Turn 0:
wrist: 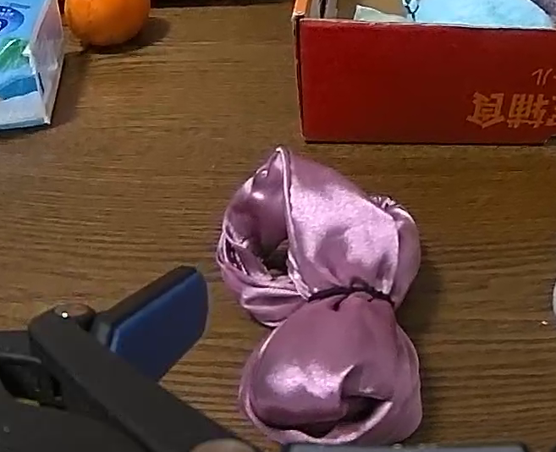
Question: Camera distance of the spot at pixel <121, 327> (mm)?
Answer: 113 millimetres

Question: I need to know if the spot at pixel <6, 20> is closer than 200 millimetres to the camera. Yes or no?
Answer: no

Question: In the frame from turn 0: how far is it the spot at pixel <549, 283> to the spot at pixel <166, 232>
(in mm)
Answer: 169 millimetres

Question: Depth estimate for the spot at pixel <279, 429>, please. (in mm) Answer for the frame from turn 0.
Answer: 176 millimetres

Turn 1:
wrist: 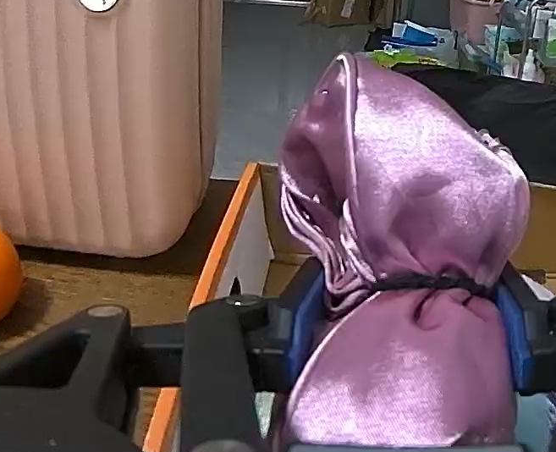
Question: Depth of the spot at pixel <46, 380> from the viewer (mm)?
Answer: 93 millimetres

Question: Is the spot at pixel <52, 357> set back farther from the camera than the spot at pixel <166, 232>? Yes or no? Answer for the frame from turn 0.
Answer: no

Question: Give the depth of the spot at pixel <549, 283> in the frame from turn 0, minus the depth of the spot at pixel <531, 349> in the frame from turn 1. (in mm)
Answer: 145 millimetres

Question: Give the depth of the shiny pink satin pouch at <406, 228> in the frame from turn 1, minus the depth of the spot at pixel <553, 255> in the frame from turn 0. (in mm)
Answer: -131 millimetres

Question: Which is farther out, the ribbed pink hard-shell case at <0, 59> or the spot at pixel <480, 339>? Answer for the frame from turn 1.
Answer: the ribbed pink hard-shell case at <0, 59>

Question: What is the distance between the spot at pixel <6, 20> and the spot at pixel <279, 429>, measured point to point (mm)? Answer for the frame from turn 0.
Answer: 290 millimetres

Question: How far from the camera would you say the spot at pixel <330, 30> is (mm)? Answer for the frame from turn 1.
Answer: 3848 millimetres

